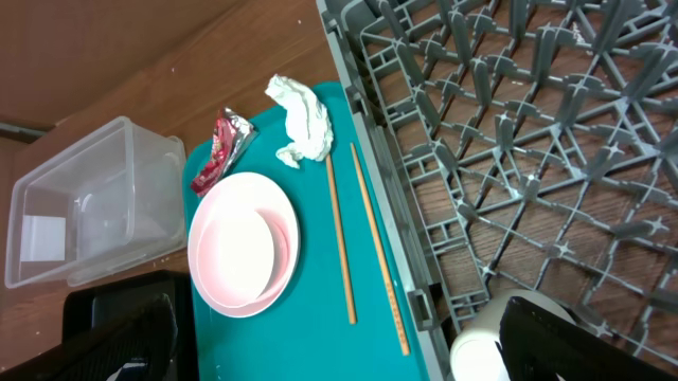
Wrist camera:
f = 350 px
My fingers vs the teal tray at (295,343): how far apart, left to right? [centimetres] left: 5.0cm
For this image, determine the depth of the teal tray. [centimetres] 40.8cm
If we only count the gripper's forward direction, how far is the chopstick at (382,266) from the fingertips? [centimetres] 23.2cm
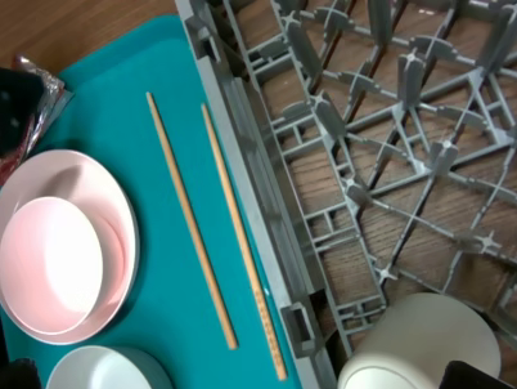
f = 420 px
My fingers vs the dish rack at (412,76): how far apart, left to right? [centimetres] right: 9.7cm
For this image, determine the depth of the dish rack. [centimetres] 23.4cm
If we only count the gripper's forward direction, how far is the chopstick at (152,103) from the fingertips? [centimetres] 32.4cm
